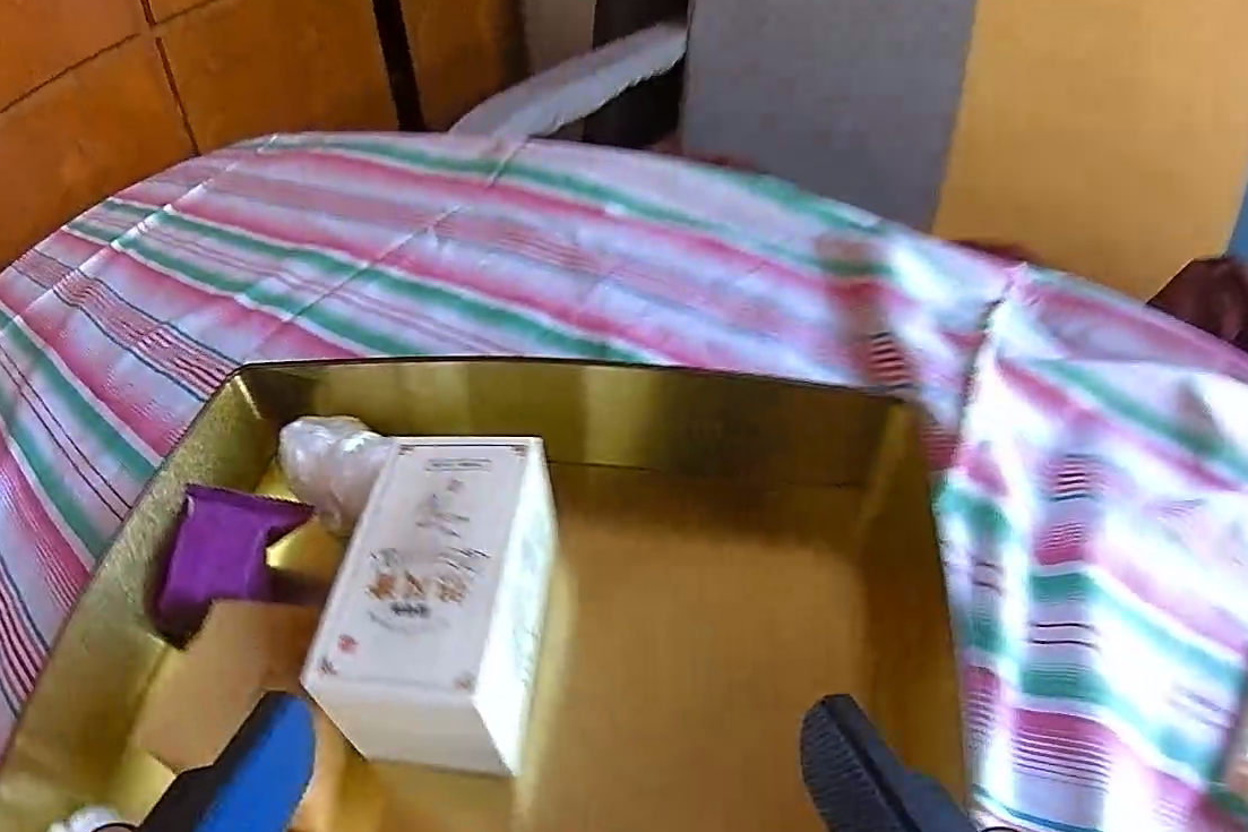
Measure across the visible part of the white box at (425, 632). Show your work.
True size ≈ 10.4 cm
Edge pixels: (403, 760), (460, 437)
Size in pixels = √((460 − 403)² + (760 − 437)²) = 328 px
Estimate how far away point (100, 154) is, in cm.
66.0
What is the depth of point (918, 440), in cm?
20.7
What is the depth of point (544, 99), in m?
0.632
